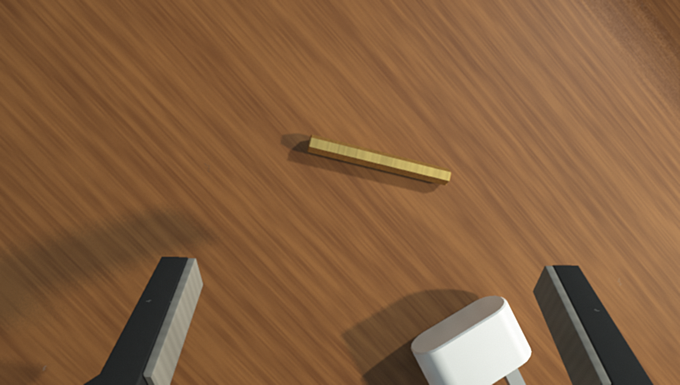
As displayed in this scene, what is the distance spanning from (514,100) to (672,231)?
4.14 inches

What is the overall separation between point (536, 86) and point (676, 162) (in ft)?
0.28

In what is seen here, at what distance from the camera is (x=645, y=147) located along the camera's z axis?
21.1 centimetres

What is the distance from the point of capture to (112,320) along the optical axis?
6.76 inches

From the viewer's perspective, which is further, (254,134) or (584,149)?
(584,149)

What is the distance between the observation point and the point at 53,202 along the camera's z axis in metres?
0.17

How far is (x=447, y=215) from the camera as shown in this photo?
194 millimetres

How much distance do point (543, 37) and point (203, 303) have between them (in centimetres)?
19.7

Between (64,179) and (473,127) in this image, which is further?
(473,127)

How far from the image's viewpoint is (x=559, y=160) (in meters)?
0.20

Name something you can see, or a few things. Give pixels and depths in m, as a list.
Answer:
- charger [474, 346]: 0.174 m

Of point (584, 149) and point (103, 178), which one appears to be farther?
point (584, 149)

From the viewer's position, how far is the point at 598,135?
0.21 metres

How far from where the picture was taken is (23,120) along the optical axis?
0.17 m

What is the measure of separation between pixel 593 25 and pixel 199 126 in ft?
0.63

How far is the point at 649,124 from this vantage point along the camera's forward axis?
8.33 inches

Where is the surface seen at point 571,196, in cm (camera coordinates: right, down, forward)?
(11.1, 0.2, 20.4)

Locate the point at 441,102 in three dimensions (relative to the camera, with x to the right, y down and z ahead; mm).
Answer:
(46, -41, 195)
